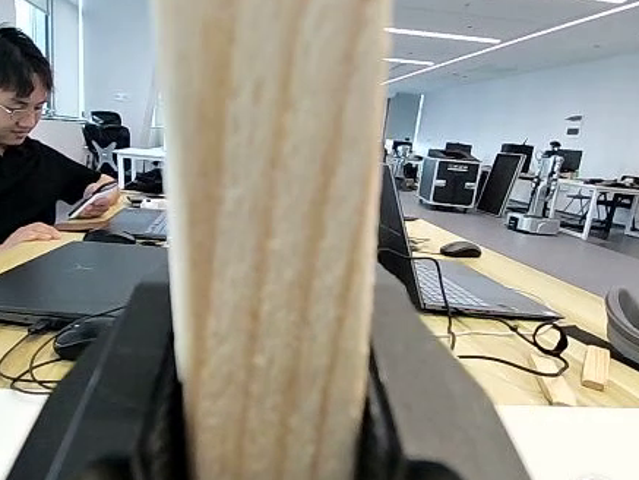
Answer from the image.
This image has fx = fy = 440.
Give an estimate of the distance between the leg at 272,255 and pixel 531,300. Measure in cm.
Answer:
90.1
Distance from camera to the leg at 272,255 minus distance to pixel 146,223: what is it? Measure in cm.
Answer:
-101.8
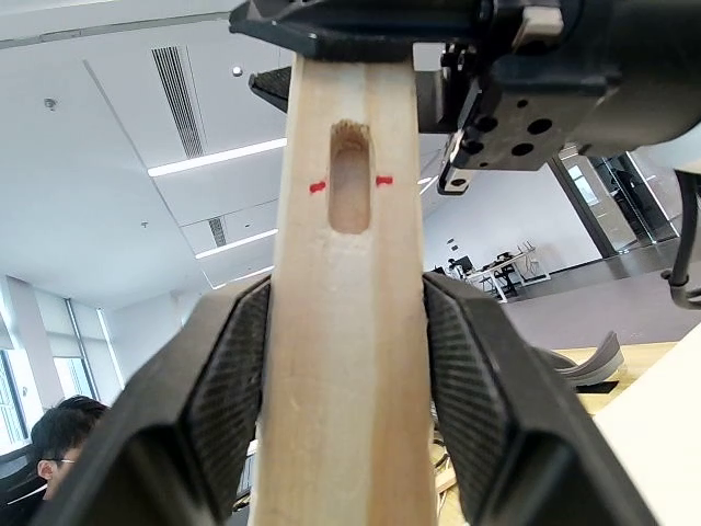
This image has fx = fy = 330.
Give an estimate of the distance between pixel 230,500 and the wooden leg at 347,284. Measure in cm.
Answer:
5.2
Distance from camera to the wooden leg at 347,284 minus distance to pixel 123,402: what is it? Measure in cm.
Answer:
3.2
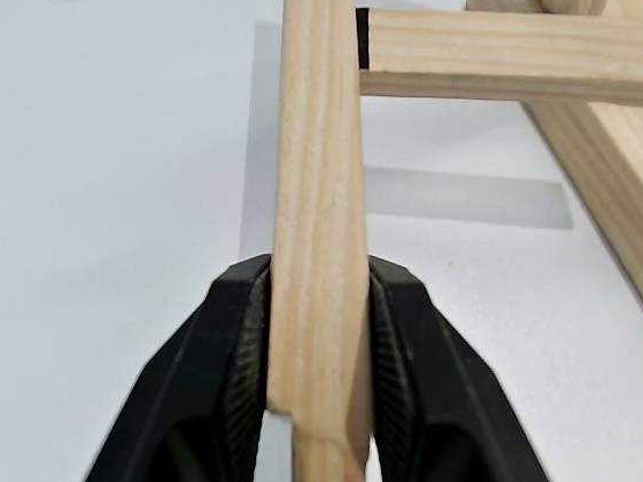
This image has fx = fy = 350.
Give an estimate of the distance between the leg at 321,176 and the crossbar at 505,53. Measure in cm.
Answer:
8.1
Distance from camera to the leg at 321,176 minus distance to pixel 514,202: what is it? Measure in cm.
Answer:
-7.5
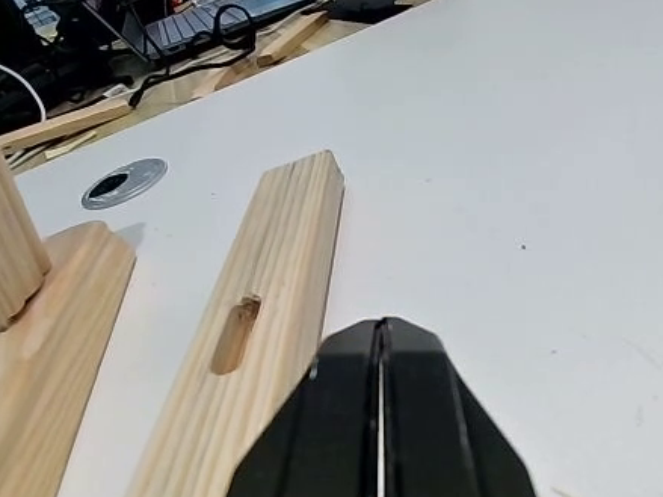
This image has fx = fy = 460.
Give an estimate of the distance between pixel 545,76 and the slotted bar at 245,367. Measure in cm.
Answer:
23.2
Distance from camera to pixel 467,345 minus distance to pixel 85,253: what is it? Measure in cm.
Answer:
-9.0
